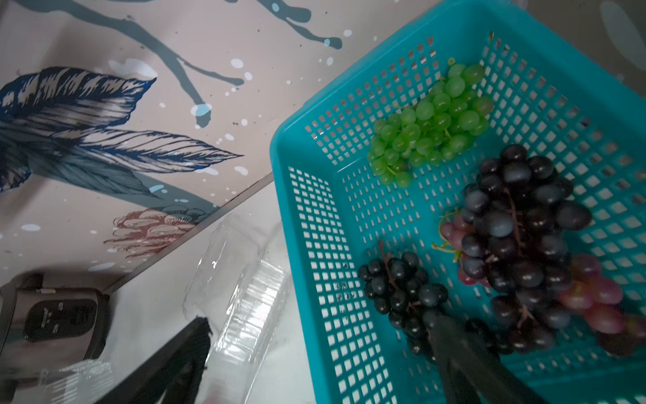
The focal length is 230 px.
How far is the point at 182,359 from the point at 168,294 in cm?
51.1

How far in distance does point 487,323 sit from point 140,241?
0.674 metres

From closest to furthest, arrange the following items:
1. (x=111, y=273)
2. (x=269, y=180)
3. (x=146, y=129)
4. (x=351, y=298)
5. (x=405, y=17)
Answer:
(x=351, y=298) < (x=405, y=17) < (x=146, y=129) < (x=269, y=180) < (x=111, y=273)

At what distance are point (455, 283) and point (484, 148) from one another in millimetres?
146

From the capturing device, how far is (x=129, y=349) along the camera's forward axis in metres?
0.495

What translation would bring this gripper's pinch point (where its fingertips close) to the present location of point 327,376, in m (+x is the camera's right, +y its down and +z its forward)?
(0.005, 0.080, 0.085)

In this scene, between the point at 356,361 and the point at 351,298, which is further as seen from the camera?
the point at 351,298

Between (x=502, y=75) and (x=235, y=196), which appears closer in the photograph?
(x=502, y=75)

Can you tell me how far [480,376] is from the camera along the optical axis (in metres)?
0.068

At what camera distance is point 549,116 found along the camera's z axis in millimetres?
182

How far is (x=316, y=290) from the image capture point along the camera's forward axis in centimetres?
21.5

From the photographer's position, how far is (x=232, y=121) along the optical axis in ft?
1.188

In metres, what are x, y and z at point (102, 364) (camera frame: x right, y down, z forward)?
(-0.504, 0.355, 0.521)

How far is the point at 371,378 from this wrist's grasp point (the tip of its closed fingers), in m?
0.166

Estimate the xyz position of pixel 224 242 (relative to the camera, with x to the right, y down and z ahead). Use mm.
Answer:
(-186, 77, 439)

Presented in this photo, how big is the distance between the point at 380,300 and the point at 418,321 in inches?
1.53

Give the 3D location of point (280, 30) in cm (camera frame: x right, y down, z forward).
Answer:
(-5.0, -19.4, 27.7)

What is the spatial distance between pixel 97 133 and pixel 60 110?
40 millimetres

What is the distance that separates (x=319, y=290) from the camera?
0.221 m

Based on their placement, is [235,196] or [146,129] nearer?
[146,129]

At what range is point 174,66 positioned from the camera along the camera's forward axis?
0.918 ft

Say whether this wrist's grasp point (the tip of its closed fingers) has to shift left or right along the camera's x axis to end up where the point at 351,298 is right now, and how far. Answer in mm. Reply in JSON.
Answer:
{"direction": "right", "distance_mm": 33}

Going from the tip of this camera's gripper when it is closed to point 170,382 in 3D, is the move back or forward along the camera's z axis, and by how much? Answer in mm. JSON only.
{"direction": "back", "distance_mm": 23}

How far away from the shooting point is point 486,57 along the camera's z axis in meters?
0.224

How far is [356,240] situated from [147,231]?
49.4cm

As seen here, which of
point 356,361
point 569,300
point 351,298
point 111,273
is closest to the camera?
point 569,300

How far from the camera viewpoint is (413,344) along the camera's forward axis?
21.8cm
